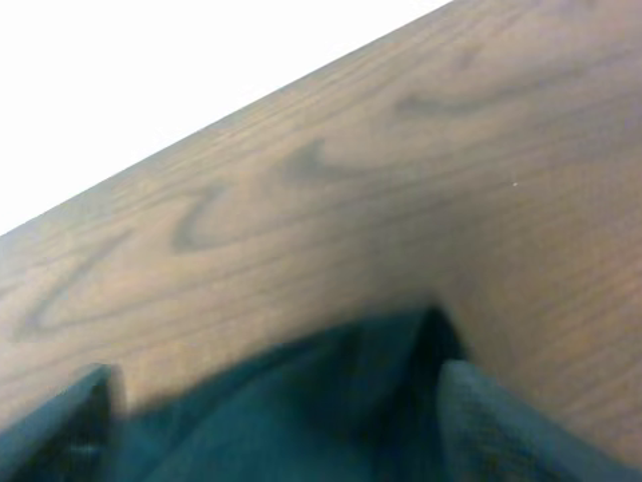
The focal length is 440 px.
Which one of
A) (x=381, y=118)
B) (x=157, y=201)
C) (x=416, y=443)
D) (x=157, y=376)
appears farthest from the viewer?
(x=157, y=201)

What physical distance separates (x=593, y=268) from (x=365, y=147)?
129mm

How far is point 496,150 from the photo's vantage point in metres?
0.235

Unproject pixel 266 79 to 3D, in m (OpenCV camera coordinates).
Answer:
(-0.038, -0.112, 0.298)

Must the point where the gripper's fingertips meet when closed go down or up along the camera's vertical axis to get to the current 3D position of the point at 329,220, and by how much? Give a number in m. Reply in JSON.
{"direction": "up", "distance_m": 0.046}

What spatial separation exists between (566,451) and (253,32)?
0.878ft

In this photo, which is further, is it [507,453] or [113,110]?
[113,110]

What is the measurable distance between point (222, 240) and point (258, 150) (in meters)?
0.066

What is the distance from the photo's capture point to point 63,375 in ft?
0.854

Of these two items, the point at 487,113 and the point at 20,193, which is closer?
the point at 487,113

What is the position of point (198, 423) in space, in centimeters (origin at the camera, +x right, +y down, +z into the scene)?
(-6.3, 9.4, 21.8)

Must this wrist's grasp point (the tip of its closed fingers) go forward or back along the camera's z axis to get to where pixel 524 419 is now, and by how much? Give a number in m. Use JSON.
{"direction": "back", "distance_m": 0.019}

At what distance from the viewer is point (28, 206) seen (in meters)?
0.321

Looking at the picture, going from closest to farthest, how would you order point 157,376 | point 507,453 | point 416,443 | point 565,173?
point 507,453
point 416,443
point 565,173
point 157,376

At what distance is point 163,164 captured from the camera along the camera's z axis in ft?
1.015

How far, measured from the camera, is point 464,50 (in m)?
0.269

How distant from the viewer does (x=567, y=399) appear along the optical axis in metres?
0.182

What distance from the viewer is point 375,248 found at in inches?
9.19

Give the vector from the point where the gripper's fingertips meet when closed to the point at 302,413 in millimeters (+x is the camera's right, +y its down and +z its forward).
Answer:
(1, 47, 110)

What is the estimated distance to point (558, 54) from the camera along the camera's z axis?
248mm

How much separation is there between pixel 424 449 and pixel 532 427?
0.122 meters

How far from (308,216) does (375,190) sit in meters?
0.041

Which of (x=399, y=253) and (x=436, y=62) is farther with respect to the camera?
(x=436, y=62)

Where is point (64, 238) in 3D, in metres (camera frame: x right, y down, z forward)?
(-0.195, -0.002, 0.311)

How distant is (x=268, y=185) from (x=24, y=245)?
212 mm

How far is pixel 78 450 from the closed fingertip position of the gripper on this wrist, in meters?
0.042

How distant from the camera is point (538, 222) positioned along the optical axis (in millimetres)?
214
